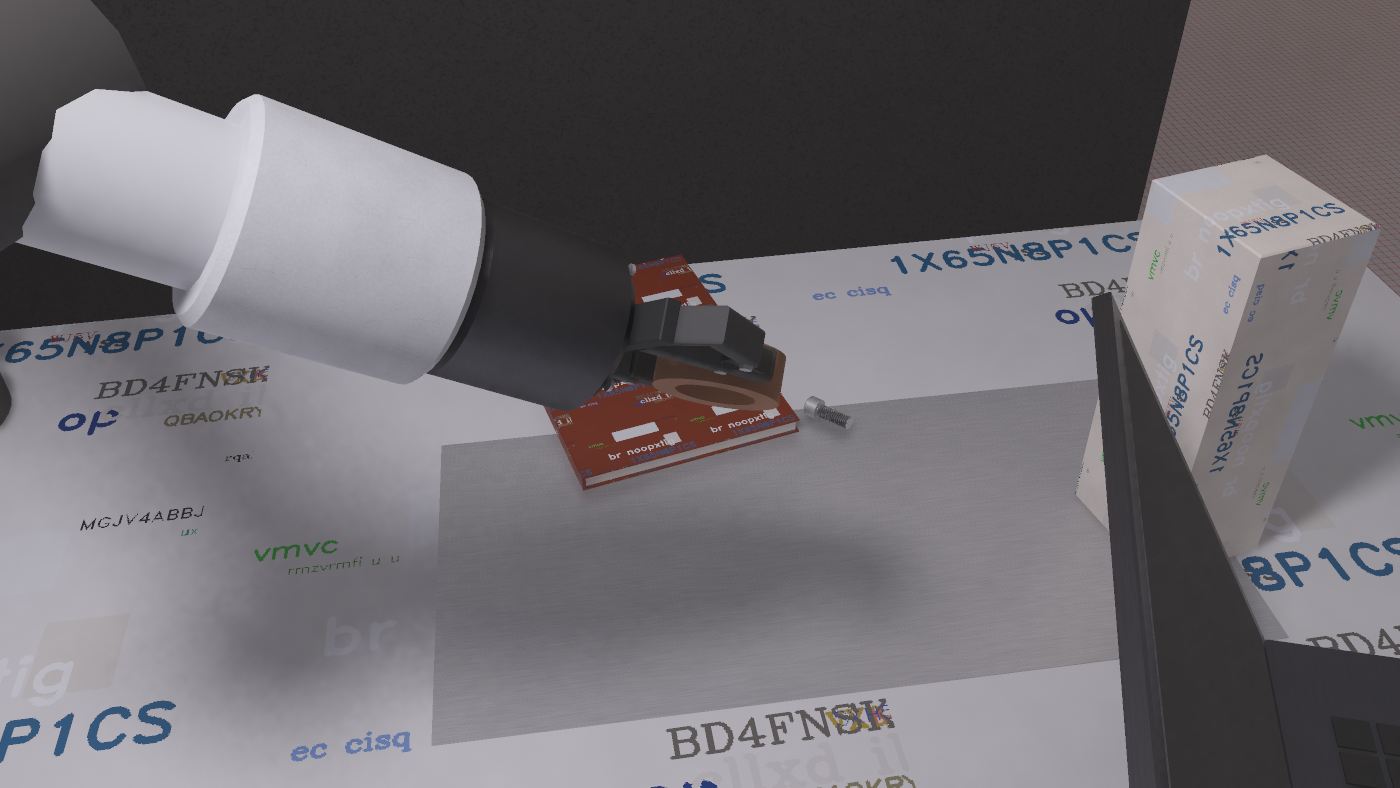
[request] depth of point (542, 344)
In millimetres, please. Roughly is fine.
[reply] Looks like 404mm.
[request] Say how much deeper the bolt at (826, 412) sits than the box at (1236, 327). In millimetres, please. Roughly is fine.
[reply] 197mm behind.
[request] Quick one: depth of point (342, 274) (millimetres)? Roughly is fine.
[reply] Its depth is about 359mm.
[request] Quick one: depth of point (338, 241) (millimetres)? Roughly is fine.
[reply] Somewhere near 356mm.
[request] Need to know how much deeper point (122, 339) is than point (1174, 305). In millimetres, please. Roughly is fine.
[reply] I'd say 244mm.
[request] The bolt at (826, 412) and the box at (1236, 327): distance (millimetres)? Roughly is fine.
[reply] It's about 255mm.
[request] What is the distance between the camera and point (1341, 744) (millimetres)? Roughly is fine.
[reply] 536mm.
